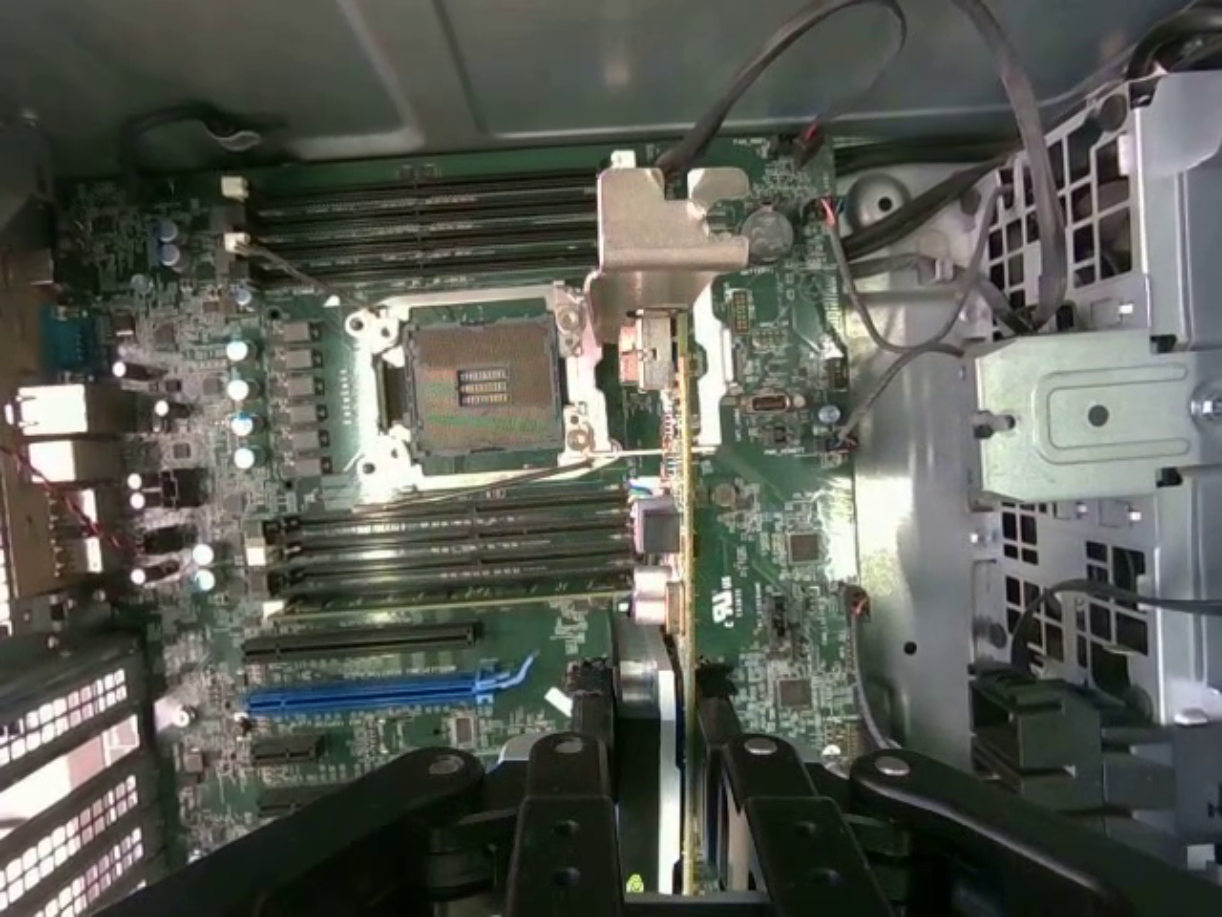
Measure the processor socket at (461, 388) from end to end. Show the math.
True size ~ 6.0 cm
Opposite edges: (404, 393), (559, 382)
Apparent size = sqrt((559 - 404)**2 + (393 - 382)**2) = 155 px
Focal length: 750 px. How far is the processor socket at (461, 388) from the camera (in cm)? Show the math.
Depth = focal length * true size / apparent size = 750 * 6.0 / 155 = 29.0 cm
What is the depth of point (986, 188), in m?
0.300
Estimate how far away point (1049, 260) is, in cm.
21.6
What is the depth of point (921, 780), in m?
0.097
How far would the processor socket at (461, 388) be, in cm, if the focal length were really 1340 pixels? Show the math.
Depth = focal length * true size / apparent size = 1340 * 6.0 / 155 = 51.9 cm
